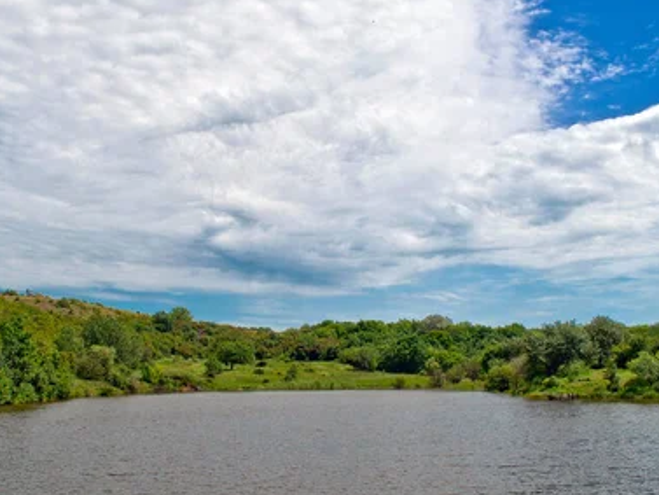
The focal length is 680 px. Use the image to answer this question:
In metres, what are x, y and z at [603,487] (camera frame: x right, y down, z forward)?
(13.63, 11.89, 33.18)

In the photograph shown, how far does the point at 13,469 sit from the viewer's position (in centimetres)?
4059

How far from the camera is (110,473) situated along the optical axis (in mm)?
39584

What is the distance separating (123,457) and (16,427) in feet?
87.4

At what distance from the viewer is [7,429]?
64730 millimetres

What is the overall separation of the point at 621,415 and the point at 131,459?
5347cm

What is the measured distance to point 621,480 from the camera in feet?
114

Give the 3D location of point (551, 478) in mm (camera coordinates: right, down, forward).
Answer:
(11881, 12344, 35840)

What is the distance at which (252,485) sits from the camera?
35.3m

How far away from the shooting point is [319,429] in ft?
211

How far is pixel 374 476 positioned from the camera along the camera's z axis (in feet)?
123

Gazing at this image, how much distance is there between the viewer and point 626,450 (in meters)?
45.4

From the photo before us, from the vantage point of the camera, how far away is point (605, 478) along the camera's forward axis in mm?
35394

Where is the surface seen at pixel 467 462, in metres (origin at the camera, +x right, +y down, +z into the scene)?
(8.57, 13.32, 41.68)
